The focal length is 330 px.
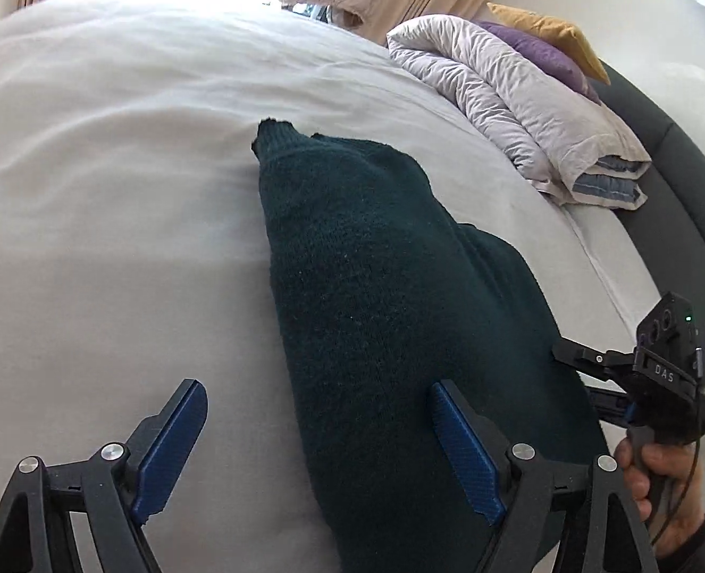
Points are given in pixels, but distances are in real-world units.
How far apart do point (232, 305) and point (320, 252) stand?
56 millimetres

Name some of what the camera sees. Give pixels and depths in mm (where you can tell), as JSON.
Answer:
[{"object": "yellow pillow", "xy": [555, 33]}, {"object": "folded pale duvet", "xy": [512, 107], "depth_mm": 797}, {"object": "white bed sheet", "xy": [87, 219], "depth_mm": 148}, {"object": "dark green knitted garment", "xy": [379, 299], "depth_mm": 139}]

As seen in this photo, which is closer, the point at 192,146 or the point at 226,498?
the point at 226,498

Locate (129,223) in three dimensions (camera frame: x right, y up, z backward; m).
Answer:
(-0.131, 0.039, -0.162)

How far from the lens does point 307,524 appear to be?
0.113 m

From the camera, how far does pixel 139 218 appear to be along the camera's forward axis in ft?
0.547

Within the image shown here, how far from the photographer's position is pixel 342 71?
552 millimetres

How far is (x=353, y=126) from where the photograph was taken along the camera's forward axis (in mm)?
383

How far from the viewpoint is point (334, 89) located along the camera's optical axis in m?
0.453

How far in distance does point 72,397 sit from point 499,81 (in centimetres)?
112.2

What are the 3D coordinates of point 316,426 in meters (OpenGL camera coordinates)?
(-0.013, -0.055, -0.121)

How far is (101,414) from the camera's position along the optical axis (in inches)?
4.05

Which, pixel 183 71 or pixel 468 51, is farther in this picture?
pixel 468 51

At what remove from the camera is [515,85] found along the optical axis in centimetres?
75.0

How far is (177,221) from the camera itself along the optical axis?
179 millimetres

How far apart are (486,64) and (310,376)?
1.086 meters

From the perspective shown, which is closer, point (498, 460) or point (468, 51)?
point (498, 460)

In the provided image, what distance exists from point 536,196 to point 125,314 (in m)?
0.831
